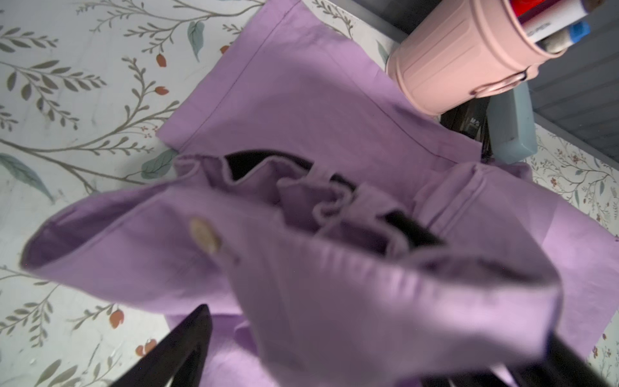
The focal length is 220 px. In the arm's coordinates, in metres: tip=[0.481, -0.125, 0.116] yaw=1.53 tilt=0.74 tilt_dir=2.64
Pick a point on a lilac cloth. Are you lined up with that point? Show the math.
Lilac cloth: at (278, 92)
Where the gripper would land if lowered straight down: (268, 278)
Offset right in the image ~ 0.005 m
Offset up in the image ~ 0.155 m
Image right, in the arm's axes = (cos(yaw), sin(yaw)) = (cos(1.53), sin(1.53)) = (0.041, 0.999)
Image up, in the arm's axes = (-sin(yaw), cos(yaw)) = (-0.999, 0.041)
Move = offset right * image right + offset up * image up = 0.005 * (0.041, 0.999) + 0.155 * (-0.999, 0.041) = (-0.155, 0.011) m
New position = tip + move = (0.481, -0.125) + (-0.155, 0.011) = (0.326, -0.114) m
Distance to move = sqrt((-0.155)**2 + 0.011**2) = 0.155 m
Lined up (within 0.02 m)? 0.155 >= 0.02, so no
